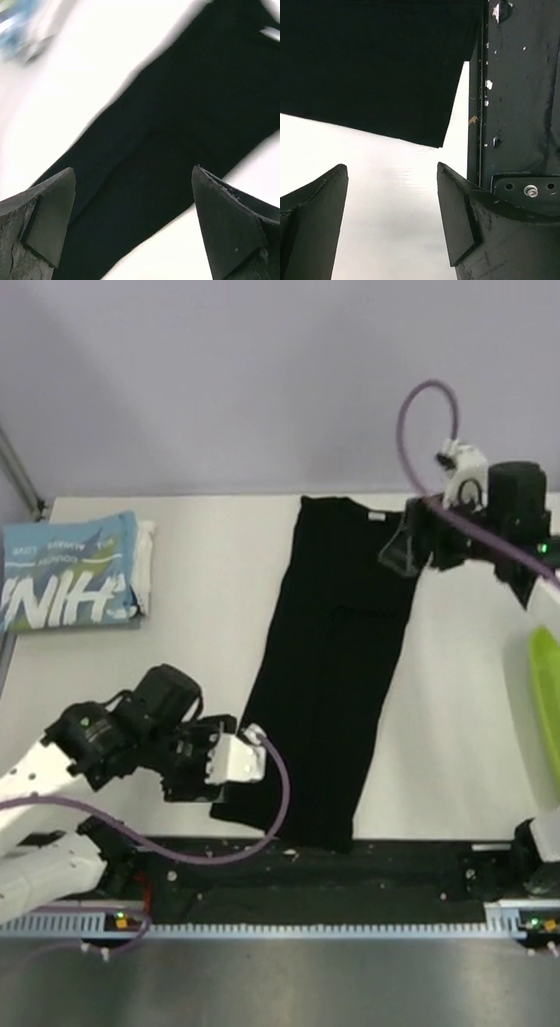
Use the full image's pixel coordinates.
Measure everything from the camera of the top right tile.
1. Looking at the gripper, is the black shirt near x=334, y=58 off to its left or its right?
left
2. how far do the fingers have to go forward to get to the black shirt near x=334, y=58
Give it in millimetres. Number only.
138
